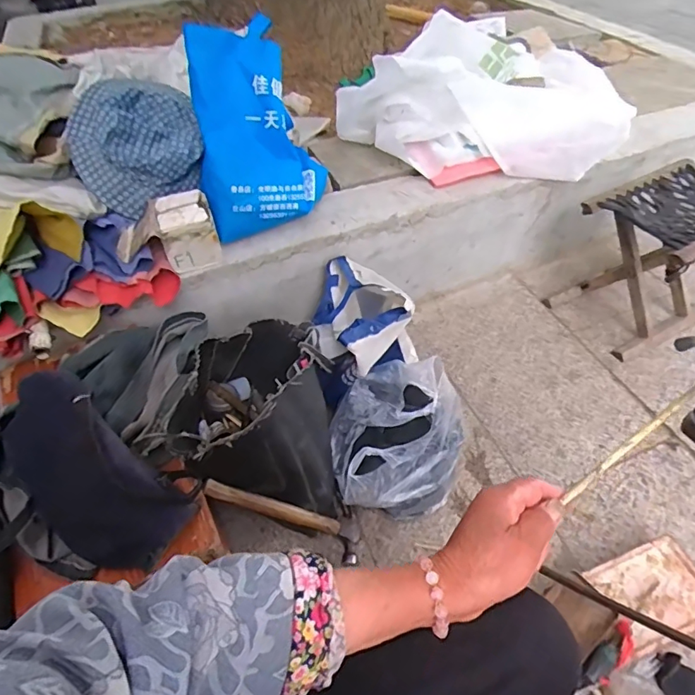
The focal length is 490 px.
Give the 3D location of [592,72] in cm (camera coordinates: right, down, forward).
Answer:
(54.9, -61.7, 110.3)

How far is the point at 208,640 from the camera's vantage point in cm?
29.1

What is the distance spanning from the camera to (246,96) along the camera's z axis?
2.732 ft

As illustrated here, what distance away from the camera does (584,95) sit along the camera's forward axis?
1.051 metres

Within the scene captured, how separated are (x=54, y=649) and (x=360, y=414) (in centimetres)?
68.5

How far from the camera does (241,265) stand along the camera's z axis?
0.987m

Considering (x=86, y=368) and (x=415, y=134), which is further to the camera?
(x=415, y=134)

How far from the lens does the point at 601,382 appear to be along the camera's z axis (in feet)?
3.359

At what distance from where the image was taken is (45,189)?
1.227 m

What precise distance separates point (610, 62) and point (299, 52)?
97.4 cm

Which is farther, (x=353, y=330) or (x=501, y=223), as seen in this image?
(x=501, y=223)

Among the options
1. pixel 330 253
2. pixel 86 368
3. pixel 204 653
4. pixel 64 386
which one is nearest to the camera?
pixel 204 653

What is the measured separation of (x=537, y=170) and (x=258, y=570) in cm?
102.5

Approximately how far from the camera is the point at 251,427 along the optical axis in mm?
704

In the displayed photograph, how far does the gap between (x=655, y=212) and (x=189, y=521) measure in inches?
40.01

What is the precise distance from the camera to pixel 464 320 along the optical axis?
3.893 feet

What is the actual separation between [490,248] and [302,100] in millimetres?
749

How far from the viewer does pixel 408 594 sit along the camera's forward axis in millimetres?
326

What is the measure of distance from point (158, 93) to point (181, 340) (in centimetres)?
50.0

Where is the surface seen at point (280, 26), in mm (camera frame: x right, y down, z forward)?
(-201, -958, 1468)

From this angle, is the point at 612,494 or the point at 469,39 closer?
the point at 612,494

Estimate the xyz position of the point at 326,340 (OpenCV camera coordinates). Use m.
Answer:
(-0.045, -0.015, 1.035)

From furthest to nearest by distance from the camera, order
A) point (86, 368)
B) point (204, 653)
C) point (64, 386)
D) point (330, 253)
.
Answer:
point (330, 253)
point (86, 368)
point (64, 386)
point (204, 653)
